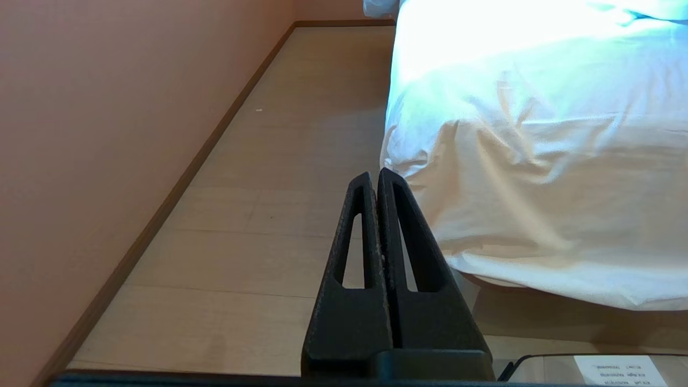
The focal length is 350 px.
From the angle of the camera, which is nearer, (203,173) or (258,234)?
(258,234)

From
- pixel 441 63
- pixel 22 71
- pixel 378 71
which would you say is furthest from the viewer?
pixel 378 71

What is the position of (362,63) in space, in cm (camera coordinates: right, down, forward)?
(7.8, -66.0, 170.4)

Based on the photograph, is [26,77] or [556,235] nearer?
[556,235]

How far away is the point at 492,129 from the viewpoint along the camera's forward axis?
409mm

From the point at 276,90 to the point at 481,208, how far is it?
1.28 m

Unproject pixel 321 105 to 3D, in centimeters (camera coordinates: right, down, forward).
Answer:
(-10.0, -38.6, 144.6)

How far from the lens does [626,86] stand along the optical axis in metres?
0.40

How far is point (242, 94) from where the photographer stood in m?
1.51

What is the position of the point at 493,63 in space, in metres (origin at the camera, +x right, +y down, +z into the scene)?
(0.188, -0.172, 0.445)

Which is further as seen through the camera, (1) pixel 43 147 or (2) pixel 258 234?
(2) pixel 258 234

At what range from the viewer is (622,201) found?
433 millimetres

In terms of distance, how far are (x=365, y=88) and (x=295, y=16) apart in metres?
1.03

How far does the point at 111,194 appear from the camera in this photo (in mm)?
832

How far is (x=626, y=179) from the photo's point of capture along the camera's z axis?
416mm

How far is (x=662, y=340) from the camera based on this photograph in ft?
2.28

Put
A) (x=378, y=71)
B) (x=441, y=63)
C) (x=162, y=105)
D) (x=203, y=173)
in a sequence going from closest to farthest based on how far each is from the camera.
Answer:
1. (x=441, y=63)
2. (x=162, y=105)
3. (x=203, y=173)
4. (x=378, y=71)

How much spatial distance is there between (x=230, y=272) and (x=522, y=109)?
29.82 inches

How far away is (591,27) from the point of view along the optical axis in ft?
1.68

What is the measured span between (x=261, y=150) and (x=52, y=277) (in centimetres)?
69.7

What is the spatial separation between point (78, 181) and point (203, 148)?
1.683ft

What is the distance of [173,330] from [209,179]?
1.648ft

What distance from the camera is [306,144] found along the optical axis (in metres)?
1.26
